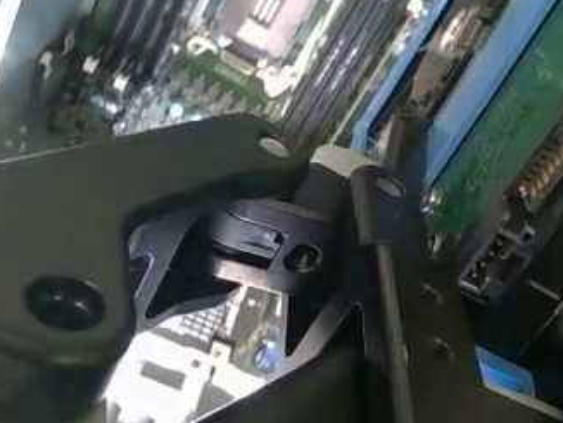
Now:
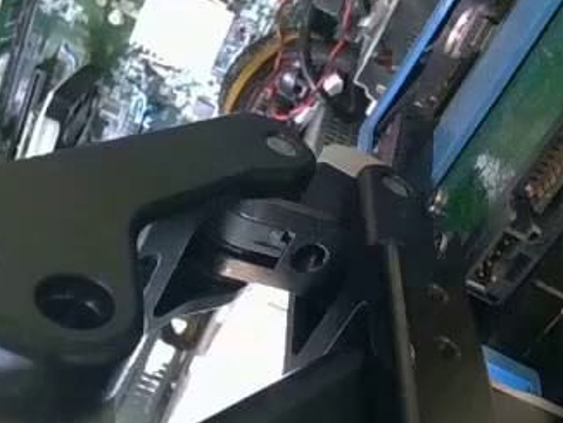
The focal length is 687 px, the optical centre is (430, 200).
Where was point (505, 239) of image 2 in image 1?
moved
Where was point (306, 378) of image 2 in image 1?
on the gripper
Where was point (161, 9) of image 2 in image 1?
hidden
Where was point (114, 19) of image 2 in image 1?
hidden
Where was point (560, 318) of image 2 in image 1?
on the gripper
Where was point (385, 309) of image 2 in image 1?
on the gripper
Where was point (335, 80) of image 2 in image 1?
out of view
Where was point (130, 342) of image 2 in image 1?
on the gripper
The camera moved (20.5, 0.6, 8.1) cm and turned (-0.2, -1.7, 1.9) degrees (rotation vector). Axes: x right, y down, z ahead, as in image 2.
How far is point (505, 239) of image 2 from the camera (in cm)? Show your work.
In image 1: it moved, so can't triangulate
Depth ≈ 11.4 cm
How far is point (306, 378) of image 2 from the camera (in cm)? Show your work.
In image 1: it moves with the camera, so can't triangulate
Depth ≈ 8.0 cm
